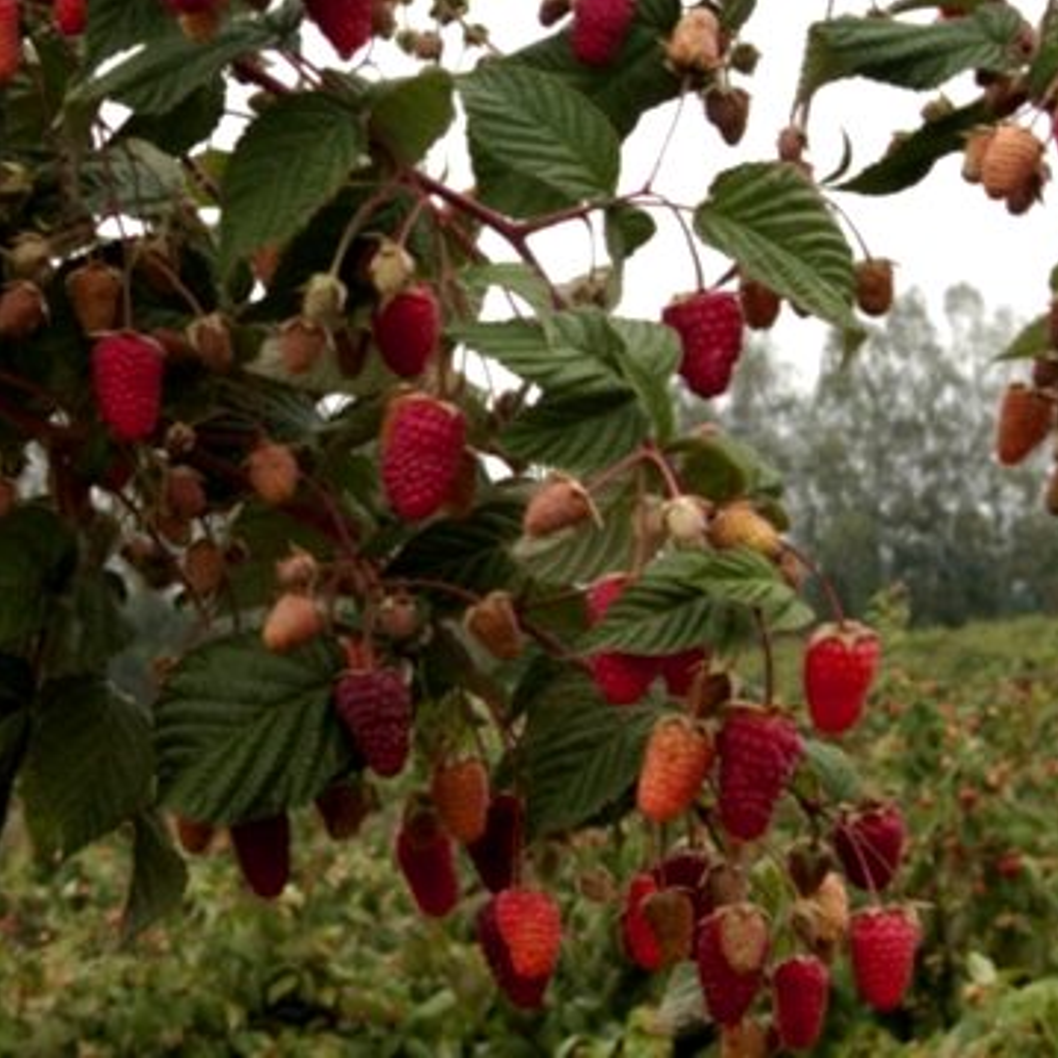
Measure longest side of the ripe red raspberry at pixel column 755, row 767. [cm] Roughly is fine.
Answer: 3 cm
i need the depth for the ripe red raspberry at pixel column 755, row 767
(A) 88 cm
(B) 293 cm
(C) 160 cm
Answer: A
